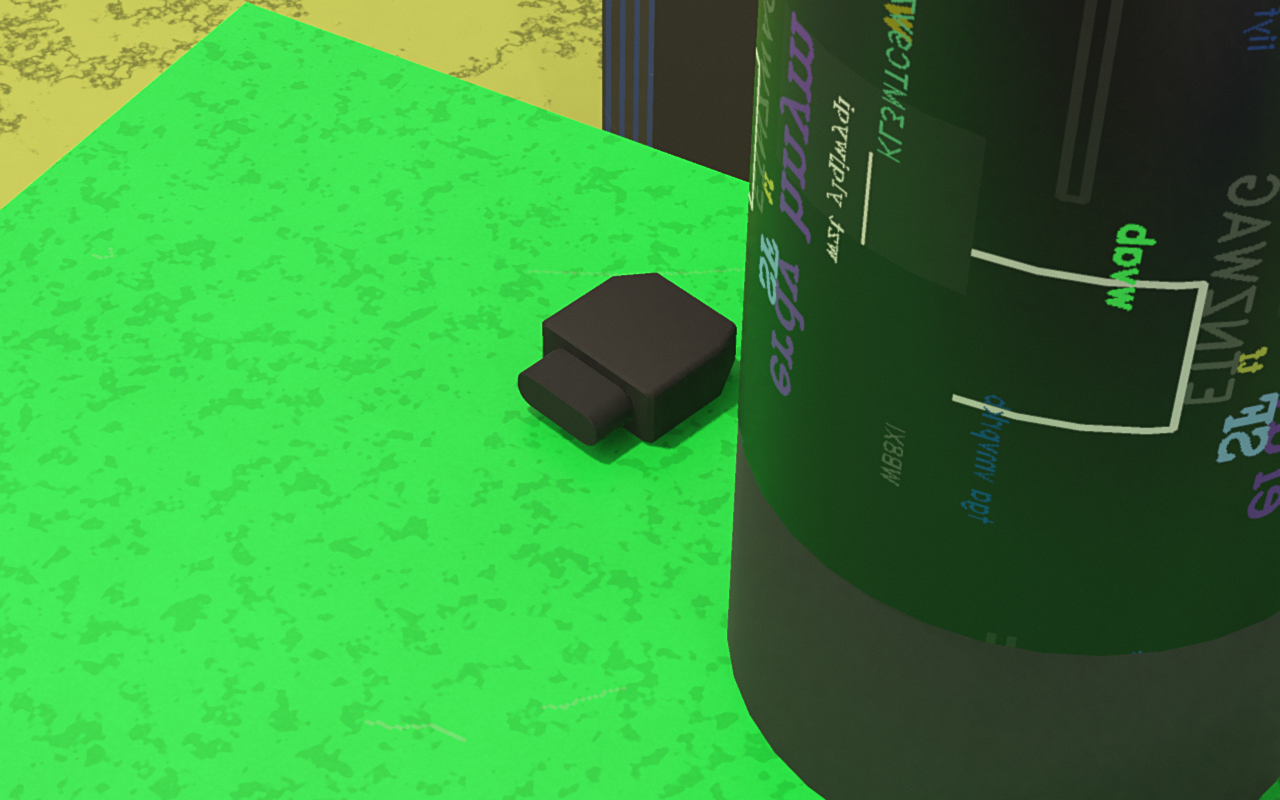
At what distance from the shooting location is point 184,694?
0.331 m

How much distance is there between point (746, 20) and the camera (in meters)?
0.611

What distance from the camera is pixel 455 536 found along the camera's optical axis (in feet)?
1.153

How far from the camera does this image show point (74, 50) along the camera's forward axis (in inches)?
79.38

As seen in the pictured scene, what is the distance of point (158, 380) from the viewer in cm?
37.3

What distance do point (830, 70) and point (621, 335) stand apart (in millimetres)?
119

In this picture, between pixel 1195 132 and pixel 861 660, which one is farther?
pixel 861 660

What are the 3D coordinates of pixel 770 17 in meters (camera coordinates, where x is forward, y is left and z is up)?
(0.263, -0.013, 0.039)

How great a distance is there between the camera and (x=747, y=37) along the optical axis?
2.014ft

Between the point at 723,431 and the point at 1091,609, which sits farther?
the point at 723,431

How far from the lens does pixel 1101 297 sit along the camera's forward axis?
24.9 cm

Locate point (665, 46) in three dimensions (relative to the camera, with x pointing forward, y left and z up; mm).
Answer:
(629, -6, 86)

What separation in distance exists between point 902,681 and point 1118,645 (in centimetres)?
2.6

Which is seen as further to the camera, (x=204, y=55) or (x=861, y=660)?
(x=204, y=55)

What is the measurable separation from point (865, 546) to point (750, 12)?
0.340 metres

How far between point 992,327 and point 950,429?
0.015 metres

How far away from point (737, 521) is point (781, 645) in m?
0.017

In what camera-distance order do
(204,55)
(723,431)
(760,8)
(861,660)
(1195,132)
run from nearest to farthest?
(1195,132), (760,8), (861,660), (723,431), (204,55)

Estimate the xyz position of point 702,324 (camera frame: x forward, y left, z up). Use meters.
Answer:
(0.369, -0.009, 0.011)

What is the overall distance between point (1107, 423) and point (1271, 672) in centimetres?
5.4

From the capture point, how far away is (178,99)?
421mm

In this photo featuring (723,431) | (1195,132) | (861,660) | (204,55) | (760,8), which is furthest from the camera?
(204,55)

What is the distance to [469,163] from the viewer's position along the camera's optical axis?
0.410m
